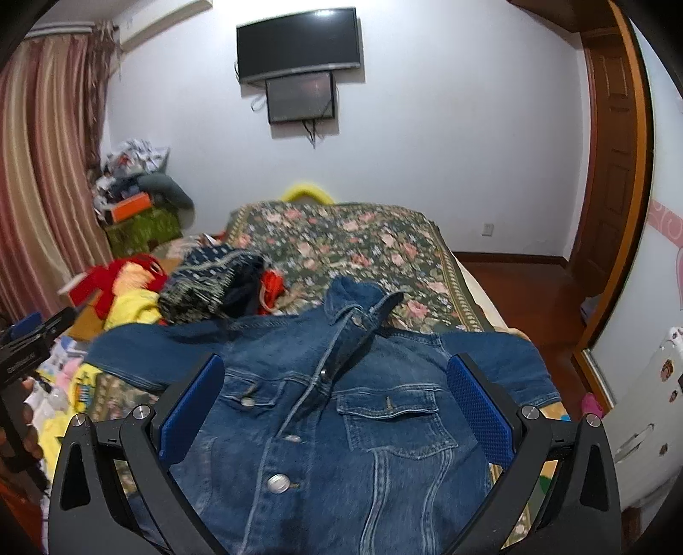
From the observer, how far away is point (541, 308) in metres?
1.225

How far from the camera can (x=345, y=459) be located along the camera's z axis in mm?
183

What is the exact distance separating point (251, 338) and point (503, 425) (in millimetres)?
434

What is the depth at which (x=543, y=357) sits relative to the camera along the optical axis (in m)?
0.929

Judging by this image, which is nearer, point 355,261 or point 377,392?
point 377,392

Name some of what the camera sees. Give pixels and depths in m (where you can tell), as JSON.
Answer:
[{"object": "floral bedspread", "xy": [341, 243], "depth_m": 0.759}, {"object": "TV", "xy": [298, 43]}, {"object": "wooden door", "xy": [610, 170]}, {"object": "blue denim jacket", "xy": [341, 419], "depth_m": 0.276}]

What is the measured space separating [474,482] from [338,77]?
1.716 m

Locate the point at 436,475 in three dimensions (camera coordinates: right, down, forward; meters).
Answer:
(0.090, 0.168, 0.172)

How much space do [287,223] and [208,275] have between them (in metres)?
0.421

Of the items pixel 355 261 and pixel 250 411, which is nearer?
pixel 250 411

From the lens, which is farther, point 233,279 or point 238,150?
point 238,150

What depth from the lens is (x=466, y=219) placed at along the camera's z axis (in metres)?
1.576

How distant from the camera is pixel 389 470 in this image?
17.2 cm

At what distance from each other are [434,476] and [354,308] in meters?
0.259

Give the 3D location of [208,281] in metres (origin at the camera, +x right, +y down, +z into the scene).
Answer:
(-0.243, -0.005, 0.468)

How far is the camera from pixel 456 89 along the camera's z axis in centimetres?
112.0

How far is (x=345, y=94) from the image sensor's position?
1240mm

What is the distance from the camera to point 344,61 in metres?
1.065
